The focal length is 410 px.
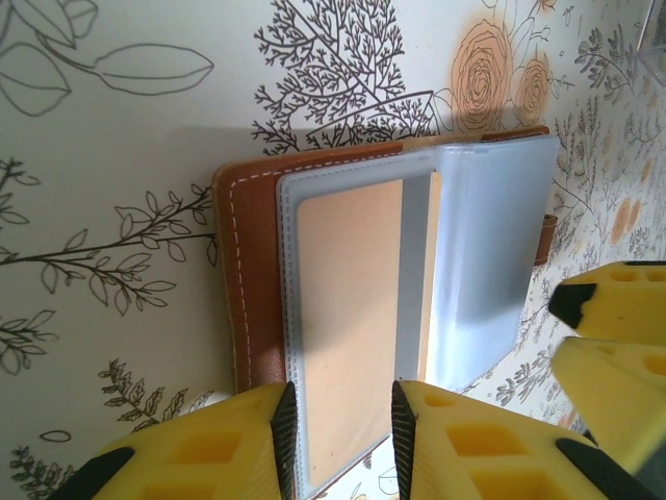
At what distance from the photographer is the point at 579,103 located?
0.204 m

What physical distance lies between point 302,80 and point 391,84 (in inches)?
1.22

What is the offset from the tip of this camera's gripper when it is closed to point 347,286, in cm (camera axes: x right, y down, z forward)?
(0.1, -2.5, 1.0)

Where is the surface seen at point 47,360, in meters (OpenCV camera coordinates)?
(-0.051, 0.020, 0.071)

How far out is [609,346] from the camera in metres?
0.135

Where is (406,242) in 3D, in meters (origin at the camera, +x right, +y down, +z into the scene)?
(0.020, -0.002, 0.116)

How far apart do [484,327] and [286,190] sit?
11.3 cm

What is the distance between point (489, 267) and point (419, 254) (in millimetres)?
41

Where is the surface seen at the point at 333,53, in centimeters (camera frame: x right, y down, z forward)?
(-0.1, -4.7, 9.5)

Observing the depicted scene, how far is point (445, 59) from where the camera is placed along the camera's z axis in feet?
0.406

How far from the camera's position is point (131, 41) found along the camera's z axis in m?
0.067

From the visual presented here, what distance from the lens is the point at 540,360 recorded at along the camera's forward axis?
0.908 ft

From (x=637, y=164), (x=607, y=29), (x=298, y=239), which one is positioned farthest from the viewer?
(x=637, y=164)

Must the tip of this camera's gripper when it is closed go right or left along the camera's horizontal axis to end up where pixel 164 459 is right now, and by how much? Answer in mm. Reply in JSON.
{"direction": "left", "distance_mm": 28}

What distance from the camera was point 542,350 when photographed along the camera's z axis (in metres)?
0.274

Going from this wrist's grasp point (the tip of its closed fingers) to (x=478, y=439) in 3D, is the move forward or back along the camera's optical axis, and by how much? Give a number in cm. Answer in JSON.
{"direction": "back", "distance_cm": 2.4}

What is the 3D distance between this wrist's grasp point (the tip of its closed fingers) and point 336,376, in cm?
1.7

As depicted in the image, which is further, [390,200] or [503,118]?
[503,118]

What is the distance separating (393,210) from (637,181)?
0.325 m

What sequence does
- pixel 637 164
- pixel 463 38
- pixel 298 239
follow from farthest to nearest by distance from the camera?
pixel 637 164
pixel 463 38
pixel 298 239

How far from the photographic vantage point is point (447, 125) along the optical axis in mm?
134

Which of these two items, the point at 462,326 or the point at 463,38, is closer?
the point at 463,38

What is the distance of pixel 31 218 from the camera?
0.064 m

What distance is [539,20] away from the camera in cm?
15.6

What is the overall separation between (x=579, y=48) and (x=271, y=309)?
0.193 metres

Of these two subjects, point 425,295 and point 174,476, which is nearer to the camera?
point 174,476

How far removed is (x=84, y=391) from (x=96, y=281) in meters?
0.022
